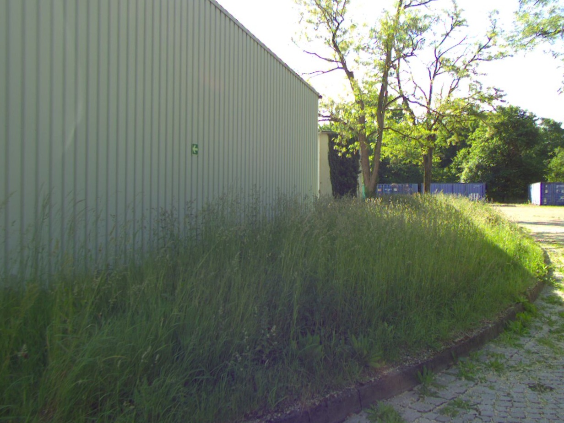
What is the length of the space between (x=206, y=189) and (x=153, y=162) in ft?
5.14

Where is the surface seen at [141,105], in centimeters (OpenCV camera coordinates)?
(-214, -154, 680)

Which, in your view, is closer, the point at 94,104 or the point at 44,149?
the point at 44,149

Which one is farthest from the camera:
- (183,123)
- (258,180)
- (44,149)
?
(258,180)

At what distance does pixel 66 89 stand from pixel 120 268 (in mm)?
2385

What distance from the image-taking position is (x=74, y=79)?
224 inches

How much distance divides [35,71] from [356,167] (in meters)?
26.7

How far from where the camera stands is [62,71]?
5512 millimetres

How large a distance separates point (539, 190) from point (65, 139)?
5939cm

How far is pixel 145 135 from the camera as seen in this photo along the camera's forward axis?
691cm

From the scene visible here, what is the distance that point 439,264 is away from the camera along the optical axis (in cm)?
588

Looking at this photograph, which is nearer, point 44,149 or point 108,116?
point 44,149

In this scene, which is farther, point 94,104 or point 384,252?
point 94,104

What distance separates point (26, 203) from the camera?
202 inches

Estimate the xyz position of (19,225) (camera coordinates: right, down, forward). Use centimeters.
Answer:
(-286, 15, 490)

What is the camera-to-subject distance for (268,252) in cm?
553

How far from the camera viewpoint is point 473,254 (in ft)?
21.2

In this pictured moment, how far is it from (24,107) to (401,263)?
4.98 meters

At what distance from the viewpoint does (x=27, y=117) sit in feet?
16.7

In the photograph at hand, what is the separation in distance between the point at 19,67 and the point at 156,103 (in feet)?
7.68

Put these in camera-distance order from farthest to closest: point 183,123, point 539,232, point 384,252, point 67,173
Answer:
point 539,232 > point 183,123 > point 67,173 > point 384,252

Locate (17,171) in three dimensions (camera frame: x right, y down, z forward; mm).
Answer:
(-2970, -433, 5016)

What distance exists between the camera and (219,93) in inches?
350
